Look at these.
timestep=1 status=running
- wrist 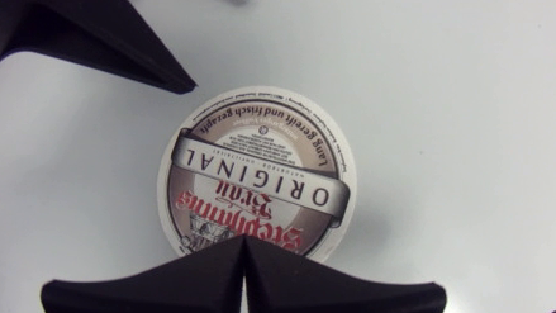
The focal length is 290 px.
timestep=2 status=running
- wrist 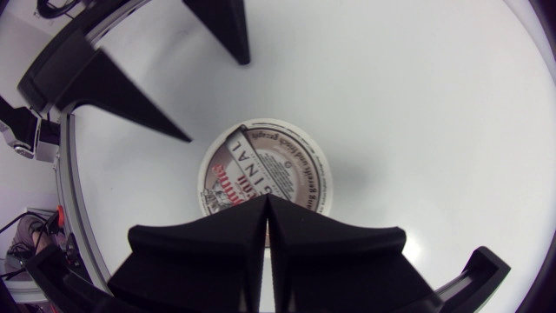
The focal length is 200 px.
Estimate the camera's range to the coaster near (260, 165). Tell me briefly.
Estimated at 14.4 cm.
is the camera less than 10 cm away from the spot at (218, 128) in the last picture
no
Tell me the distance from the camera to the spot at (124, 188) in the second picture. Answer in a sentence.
I'd say 18.3 cm.
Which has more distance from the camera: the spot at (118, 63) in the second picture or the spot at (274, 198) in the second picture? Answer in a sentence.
The spot at (118, 63) in the second picture, it's more distant.
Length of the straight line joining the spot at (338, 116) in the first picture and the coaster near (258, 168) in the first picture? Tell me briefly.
Looks like 4.8 cm.
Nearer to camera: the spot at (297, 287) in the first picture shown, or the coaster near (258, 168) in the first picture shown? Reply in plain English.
Should be the spot at (297, 287) in the first picture shown.
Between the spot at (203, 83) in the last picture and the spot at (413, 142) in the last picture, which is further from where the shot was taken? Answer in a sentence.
It would be the spot at (203, 83) in the last picture.
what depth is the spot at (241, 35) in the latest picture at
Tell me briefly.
Depth: 12.8 cm.
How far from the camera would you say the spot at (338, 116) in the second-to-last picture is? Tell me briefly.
About 14.3 cm from the camera.
